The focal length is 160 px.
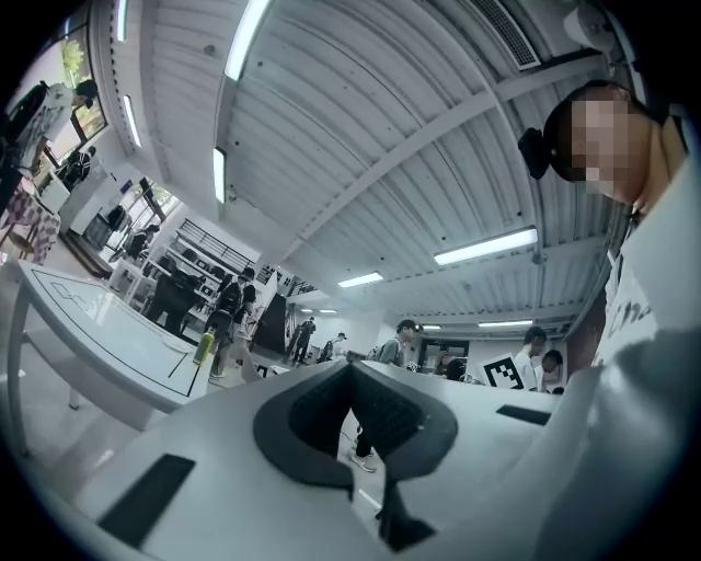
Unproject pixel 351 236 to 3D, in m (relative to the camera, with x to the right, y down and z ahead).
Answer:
(0.039, -0.775, 2.801)

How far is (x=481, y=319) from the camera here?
3444 millimetres

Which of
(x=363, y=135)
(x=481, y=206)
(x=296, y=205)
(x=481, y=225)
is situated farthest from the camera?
(x=296, y=205)

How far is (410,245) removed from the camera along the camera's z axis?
99.40 inches

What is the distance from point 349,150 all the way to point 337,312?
5.01 metres

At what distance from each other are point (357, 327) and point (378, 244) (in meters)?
3.20

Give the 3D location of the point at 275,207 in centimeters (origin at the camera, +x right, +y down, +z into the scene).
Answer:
(-132.8, -132.9, 271.4)

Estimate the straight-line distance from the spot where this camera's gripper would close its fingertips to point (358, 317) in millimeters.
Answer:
5328

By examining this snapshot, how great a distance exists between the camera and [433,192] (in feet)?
5.34

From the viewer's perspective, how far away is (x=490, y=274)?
90.60 inches

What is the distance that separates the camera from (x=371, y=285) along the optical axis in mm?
4016

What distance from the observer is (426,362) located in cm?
509.7

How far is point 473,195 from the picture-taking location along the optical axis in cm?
144.9

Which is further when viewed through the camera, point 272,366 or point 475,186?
point 272,366

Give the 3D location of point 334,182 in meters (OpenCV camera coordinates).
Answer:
(-0.184, -1.281, 1.960)

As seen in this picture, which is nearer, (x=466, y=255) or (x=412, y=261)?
(x=466, y=255)

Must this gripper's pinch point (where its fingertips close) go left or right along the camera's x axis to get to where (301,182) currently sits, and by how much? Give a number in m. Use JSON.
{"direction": "left", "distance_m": 0.673}

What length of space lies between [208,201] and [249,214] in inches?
46.02

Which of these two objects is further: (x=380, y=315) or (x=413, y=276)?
(x=380, y=315)

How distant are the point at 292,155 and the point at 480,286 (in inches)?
146.79

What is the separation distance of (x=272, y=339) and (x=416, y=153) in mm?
6962

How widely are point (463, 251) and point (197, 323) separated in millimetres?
5459

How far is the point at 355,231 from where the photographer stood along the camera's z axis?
266.6 cm

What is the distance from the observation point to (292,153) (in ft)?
5.64

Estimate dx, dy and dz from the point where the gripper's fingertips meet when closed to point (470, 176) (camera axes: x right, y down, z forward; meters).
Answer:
(1.234, -1.116, 1.189)

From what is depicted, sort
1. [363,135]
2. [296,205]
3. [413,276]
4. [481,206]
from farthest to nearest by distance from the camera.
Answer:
[413,276], [296,205], [481,206], [363,135]

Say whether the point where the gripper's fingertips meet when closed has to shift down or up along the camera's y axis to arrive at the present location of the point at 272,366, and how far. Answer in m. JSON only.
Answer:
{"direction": "down", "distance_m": 0.966}
